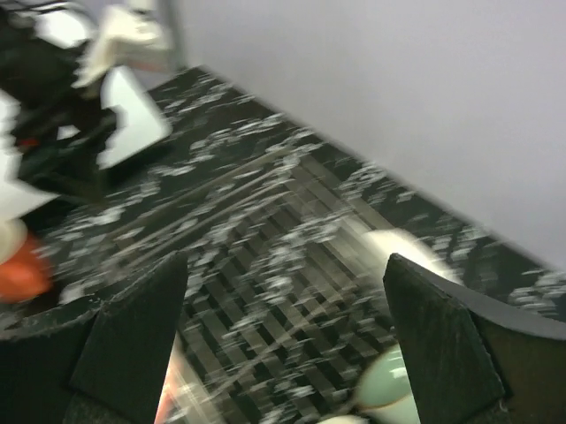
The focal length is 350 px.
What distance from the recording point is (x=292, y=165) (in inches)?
26.35

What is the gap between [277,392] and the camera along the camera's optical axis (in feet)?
1.406

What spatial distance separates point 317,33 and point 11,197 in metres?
0.552

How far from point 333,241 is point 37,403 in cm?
52.3

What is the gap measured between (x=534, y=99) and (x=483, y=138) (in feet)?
0.277

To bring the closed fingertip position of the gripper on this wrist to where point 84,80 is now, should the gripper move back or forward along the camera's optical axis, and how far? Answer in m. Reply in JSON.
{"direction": "forward", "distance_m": 0.121}

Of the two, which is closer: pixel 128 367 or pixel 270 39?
pixel 128 367

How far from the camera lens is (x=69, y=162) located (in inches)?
11.34

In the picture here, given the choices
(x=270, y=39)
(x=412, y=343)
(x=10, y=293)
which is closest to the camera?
(x=412, y=343)

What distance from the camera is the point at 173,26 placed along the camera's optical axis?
79.3 cm

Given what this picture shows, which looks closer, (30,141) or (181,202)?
(30,141)

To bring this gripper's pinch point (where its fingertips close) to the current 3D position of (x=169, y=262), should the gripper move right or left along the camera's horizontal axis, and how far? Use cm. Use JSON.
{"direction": "left", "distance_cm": 4.2}

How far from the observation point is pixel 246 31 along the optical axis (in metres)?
0.690

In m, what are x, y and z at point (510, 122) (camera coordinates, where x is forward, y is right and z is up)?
(0.476, 0.312, 0.130)

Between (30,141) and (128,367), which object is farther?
(30,141)

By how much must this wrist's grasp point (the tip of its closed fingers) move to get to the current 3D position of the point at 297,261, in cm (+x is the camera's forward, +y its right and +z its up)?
(39.5, 1.9, -5.2)

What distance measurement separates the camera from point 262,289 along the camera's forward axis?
510 mm

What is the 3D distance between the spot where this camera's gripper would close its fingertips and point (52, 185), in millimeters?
249

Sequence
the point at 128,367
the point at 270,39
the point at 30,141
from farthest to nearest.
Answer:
the point at 270,39 → the point at 30,141 → the point at 128,367

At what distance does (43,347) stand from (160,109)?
75.7 centimetres

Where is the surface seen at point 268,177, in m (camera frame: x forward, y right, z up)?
(0.646, -0.034, 0.072)

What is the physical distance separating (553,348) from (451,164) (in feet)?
1.901

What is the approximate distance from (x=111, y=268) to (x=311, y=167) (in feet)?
1.268

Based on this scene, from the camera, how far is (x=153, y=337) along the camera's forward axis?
0.113 meters

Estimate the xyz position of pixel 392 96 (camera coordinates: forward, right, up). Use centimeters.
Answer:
(57.1, 17.5, 19.7)

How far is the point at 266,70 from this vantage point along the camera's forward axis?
71.8cm

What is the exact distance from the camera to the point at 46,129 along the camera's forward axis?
0.278 meters
